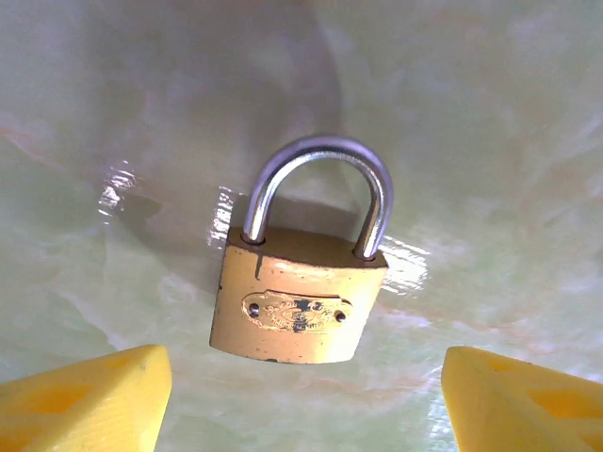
| the padlock seen at (x=298, y=291) grasp width | 2 inches. |
| the padlock seen at (x=298, y=291) depth from viewpoint | 4 inches. |
